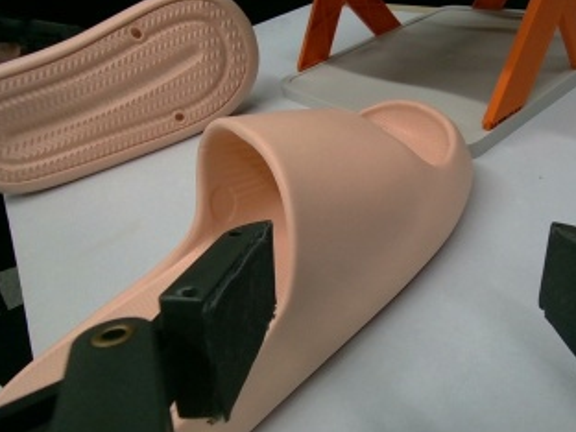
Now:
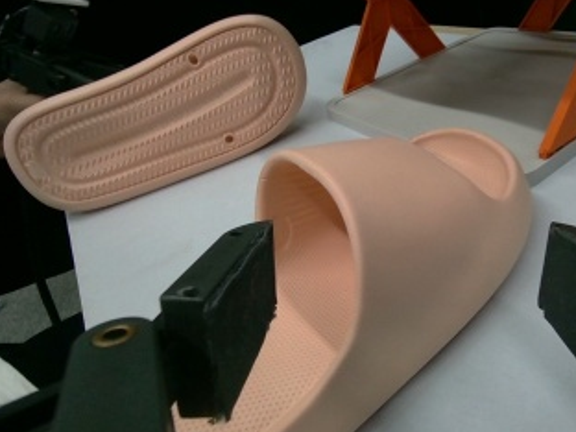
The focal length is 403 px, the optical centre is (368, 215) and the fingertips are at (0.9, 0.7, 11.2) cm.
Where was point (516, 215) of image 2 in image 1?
[455, 182]
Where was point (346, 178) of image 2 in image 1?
[279, 142]
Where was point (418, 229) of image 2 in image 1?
[353, 193]
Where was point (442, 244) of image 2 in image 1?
[378, 208]
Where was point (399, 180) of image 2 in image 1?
[335, 145]
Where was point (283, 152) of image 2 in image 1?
[222, 120]
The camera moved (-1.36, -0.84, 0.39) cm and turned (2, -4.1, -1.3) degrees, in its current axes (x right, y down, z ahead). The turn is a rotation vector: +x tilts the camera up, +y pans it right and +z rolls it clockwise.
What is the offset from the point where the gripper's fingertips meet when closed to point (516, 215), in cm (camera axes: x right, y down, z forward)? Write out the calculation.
Same point in image 1: (455, 182)
Lens distortion: small
With the camera's turn undone = (455, 182) rotated by (-2, 4.1, 1.3) degrees = (486, 198)
Disparity in x = 486 − 516 = -30 px
Pixels from centre = 486 − 368 = 118 px
Depth = (focal length × move right − pixels from centre × move ahead) ÷ disparity = (403 × (-1.36) − 118 × 0.39) ÷ (-30) = (-548.08 − 46.02) ÷ (-30) = -594.1 ÷ (-30) = 19.8 cm
Right of the camera = (x − centre x) × depth ÷ focal length = (516 − 368) × 19.8 ÷ 403 = 7.3 cm
Down from the camera = (y − centre y) × depth ÷ focal length = (215 − 215) × 19.8 ÷ 403 = 0.0 cm
Offset = (right, down, depth) − fingertips = (7.3, 0.0, 19.8) − (0.9, 0.7, 11.2) = (6.4, -0.7, 8.6) cm
Is that point where the fingertips would close? no
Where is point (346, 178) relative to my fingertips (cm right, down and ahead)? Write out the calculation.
Same point in image 1: (279, 142)
Lens distortion: small
With the camera's turn undone = (279, 142) rotated by (-2, 4.1, 1.3) degrees = (311, 156)
Disparity in x = 311 − 346 = -35 px
Pixels from centre = 311 − 368 = -57 px
Depth = (focal length × move right − pixels from centre × move ahead) ÷ disparity = (403 × (-1.36) − (-57) × 0.39) ÷ (-35) = (-548.08 − (-22.23)) ÷ (-35) = -525.85 ÷ (-35) = 15.0 cm
Right of the camera = (x − centre x) × depth ÷ focal length = (346 − 368) × 15.0 ÷ 403 = -0.8 cm
Down from the camera = (y − centre y) × depth ÷ focal length = (178 − 215) × 15.0 ÷ 403 = -1.4 cm
Offset = (right, down, depth) − fingertips = (-0.8, -1.4, 15.0) − (0.9, 0.7, 11.2) = (-1.7, -2.1, 3.8) cm
Is that point where the fingertips would close? no
